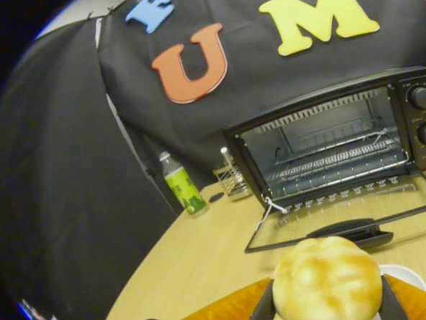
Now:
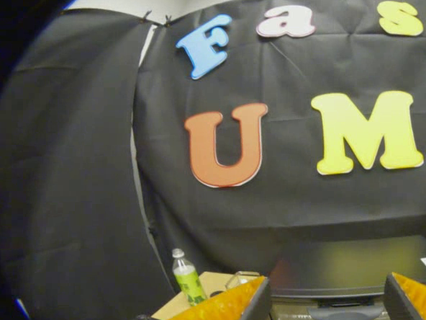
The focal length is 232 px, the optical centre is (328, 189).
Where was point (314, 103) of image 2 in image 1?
[261, 8]
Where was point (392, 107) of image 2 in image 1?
out of view
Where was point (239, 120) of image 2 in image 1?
[198, 41]
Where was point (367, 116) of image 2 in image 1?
[313, 5]
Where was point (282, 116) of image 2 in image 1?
[236, 26]
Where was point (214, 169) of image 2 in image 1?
[187, 87]
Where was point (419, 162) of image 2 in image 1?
[375, 28]
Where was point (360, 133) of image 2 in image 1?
[311, 18]
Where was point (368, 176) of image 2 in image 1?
[329, 47]
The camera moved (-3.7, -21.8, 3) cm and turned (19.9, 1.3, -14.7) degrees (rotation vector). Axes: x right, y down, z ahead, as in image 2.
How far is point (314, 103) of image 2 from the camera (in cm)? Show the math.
Match in image 1: (261, 8)
Lens distortion: too large to triangulate
Depth ~ 72.0 cm
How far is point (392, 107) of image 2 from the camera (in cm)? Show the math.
Match in image 1: out of view, so can't triangulate
Depth ~ 71.4 cm
